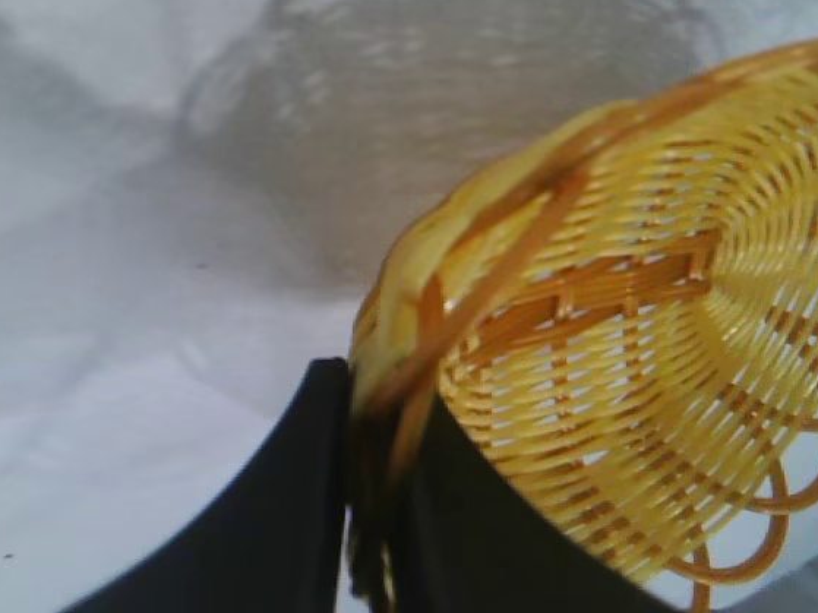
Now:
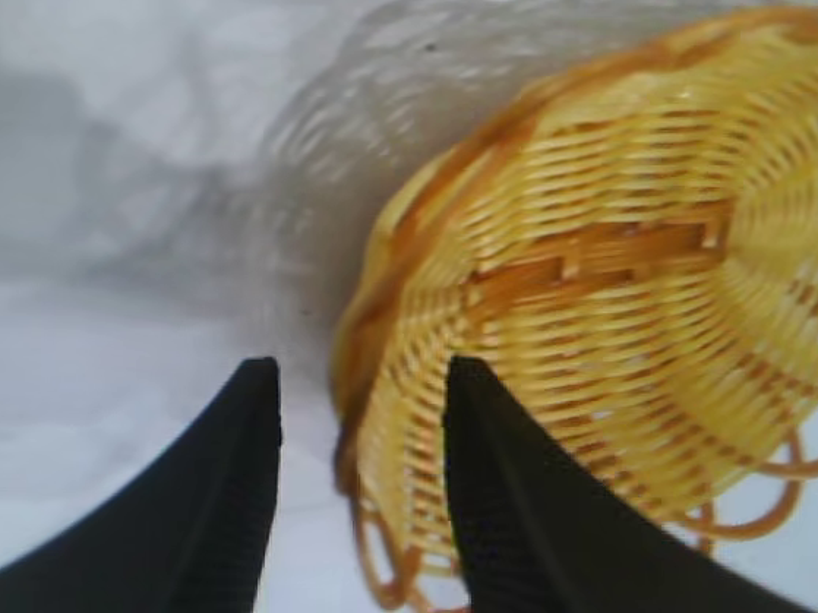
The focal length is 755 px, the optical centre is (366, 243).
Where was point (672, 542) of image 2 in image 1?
on the gripper
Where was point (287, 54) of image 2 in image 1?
[201, 21]
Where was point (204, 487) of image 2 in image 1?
on the gripper
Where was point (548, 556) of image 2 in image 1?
on the gripper
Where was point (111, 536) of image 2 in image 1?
on the gripper
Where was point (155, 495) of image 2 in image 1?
on the gripper
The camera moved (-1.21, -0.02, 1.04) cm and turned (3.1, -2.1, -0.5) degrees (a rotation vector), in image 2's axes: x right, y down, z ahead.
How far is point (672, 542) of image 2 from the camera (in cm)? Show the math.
In image 1: it moves with the camera, so can't triangulate
Depth by eye ~ 7.4 cm
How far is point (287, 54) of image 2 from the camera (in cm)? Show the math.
In image 1: (201, 21)
Lens distortion: small
Without the rotation = (201, 21) rotated by (-3.1, 2.1, 0.5) degrees = (234, 65)
Shift in x = 234 - 287 = -53 px
Pixels from centre = 234 - 366 = -132 px
Depth = (focal length * move right - pixels from centre * move ahead) / shift = (755 * (-1.21) - (-132) * 1.04) / (-53) = (-913.55 - (-137.28)) / (-53) = -776.27 / (-53) = 14.6 cm
